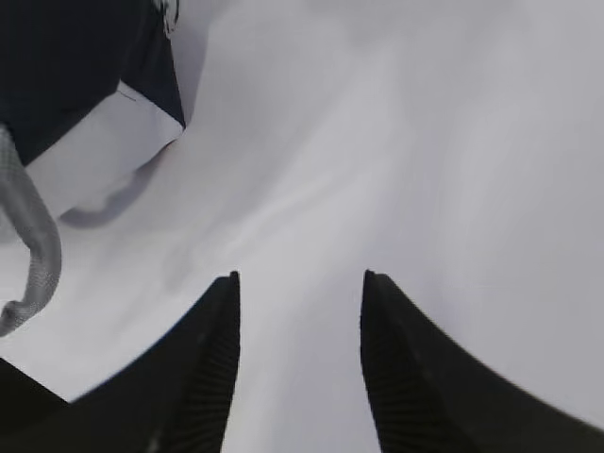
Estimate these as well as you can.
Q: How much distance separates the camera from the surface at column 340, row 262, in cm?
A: Approximately 39.1 centimetres.
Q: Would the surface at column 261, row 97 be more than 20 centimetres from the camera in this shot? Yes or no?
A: Yes.
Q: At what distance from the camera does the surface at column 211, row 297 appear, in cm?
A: Approximately 10.3 centimetres.
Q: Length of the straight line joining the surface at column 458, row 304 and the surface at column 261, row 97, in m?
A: Approximately 0.244 metres.
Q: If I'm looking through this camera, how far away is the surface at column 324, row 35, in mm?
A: Approximately 406 millimetres.
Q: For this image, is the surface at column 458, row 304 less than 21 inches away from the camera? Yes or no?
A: Yes.
